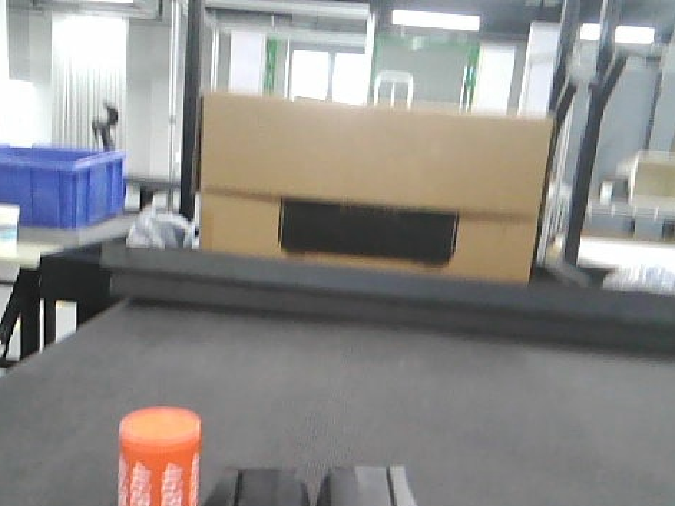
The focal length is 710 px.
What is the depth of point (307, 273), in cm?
92.9
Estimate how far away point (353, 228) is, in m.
0.932
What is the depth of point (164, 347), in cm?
77.4
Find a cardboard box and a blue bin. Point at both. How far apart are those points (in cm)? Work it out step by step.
Cardboard box: pixel (374, 184), depth: about 92.5 cm
Blue bin: pixel (36, 184), depth: about 150.9 cm
Difference in the image plane: about 66.6 cm
Depth difference = 150.9 - 92.5 = 58.4 cm
Distance = sqrt(difference in the image plane^2 + depth difference^2) = sqrt(66.6^2 + 58.4^2) = 88.6 cm
